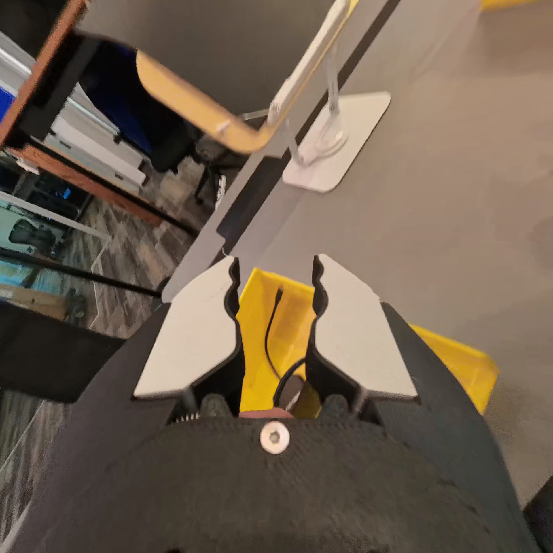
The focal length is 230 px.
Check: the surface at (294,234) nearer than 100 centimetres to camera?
Yes.
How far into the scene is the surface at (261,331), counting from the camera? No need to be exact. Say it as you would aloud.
Forty-two centimetres.
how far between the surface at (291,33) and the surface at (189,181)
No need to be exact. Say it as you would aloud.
Two hundred fifty-eight centimetres.
